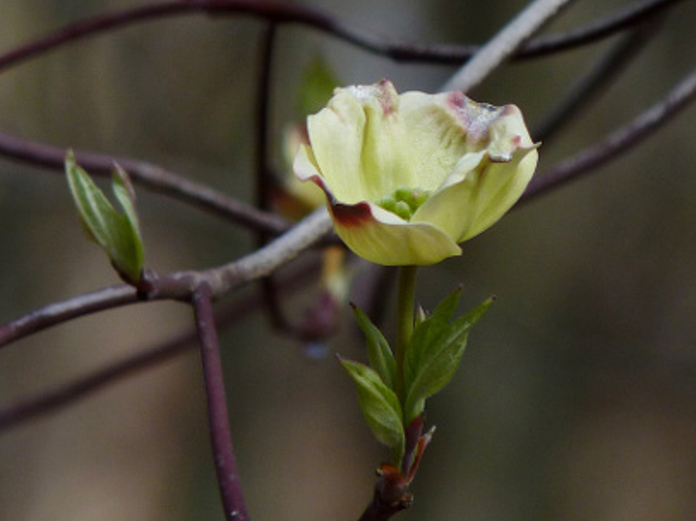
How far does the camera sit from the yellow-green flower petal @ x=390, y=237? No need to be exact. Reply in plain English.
It's 8 in away.
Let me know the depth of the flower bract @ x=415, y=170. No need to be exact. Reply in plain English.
I'd say 9 in.
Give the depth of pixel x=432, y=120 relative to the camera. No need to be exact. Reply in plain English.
9 in from the camera.
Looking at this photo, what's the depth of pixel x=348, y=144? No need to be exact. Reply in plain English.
It's about 9 in away.
